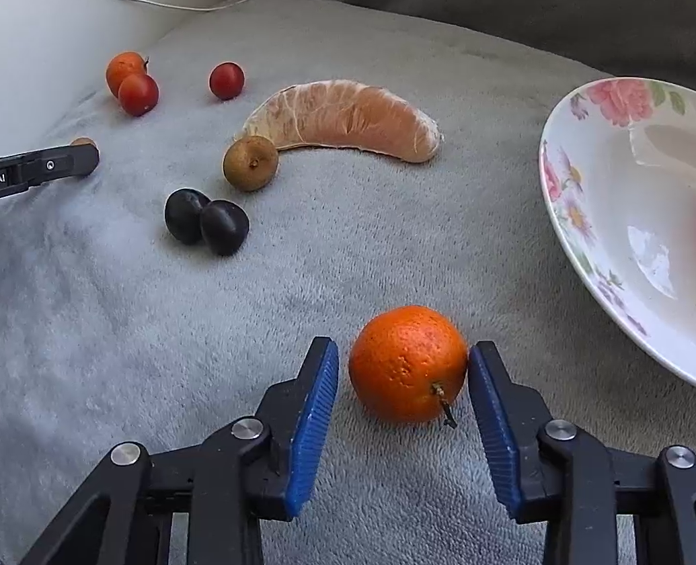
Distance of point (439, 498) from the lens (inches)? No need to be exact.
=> Depth: 5 inches.
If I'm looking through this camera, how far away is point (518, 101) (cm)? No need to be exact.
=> 21 centimetres from the camera.
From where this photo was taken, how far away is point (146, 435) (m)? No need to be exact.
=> The camera is 0.14 metres from point (146, 435).
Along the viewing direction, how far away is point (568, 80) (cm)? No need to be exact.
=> Maybe 21 centimetres.
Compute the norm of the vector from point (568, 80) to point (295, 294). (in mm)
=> Approximately 209 millimetres.
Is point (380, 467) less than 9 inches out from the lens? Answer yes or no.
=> Yes
